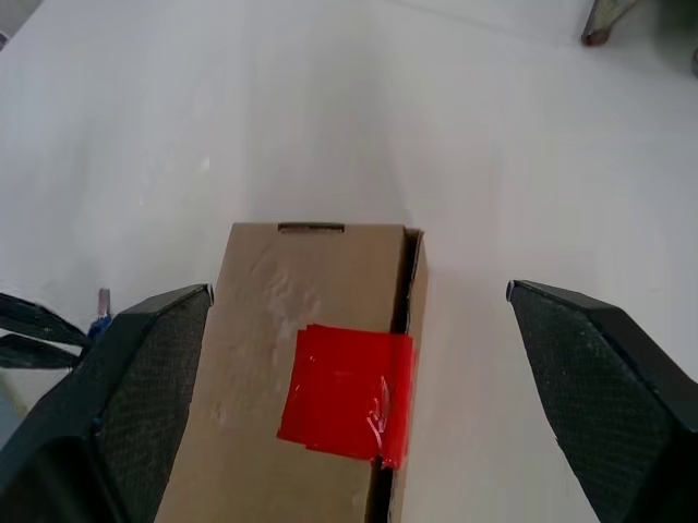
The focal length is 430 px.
To fit around the red tape at (350, 389), the fingers should spread 4.6 cm.
Comparing how far the box at (291, 277) and the red tape at (350, 389) are from the camera, the farther is the box.
